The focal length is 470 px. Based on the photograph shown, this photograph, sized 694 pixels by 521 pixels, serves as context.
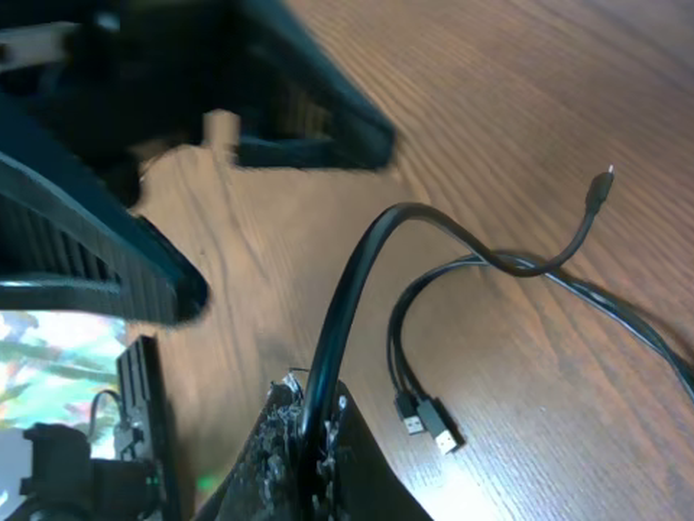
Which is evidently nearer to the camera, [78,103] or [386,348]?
[78,103]

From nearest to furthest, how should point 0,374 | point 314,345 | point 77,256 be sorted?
point 77,256 → point 314,345 → point 0,374

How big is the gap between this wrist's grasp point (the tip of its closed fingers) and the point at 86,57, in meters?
0.125

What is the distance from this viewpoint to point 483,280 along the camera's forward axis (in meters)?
0.387

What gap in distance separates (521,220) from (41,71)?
1.141ft

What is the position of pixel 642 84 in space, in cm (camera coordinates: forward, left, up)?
(37.5, -22.3, 13.3)

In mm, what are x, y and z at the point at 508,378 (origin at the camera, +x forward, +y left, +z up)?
(349, -114, -85)

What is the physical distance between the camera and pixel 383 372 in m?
0.407

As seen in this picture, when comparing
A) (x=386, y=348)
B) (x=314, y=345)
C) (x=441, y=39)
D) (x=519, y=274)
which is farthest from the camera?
(x=441, y=39)

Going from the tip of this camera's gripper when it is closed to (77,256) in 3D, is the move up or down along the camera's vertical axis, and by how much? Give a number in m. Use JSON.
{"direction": "up", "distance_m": 0.035}

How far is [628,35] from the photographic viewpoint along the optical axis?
397 mm

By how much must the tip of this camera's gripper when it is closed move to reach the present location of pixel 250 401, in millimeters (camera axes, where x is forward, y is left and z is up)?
(387, 91, -113)

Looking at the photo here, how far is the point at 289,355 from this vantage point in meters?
0.476

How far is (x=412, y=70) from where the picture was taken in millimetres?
528

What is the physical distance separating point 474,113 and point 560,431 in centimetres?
28.6

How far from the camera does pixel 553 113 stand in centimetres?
40.9

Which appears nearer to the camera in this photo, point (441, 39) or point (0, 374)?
point (441, 39)

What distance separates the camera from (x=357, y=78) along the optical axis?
579mm

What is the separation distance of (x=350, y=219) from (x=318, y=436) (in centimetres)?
43.2

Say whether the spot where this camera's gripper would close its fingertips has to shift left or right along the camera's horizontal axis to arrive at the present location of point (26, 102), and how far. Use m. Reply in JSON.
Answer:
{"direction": "left", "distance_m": 0.081}

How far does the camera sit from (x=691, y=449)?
0.919ft

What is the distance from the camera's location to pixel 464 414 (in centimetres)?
35.6

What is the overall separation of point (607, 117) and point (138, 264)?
1.293 feet

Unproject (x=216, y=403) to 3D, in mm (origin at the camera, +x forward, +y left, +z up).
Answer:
(511, 146, -159)

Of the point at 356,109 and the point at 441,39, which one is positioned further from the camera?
the point at 441,39

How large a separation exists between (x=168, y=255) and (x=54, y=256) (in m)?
0.039

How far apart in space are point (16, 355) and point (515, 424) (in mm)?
1167
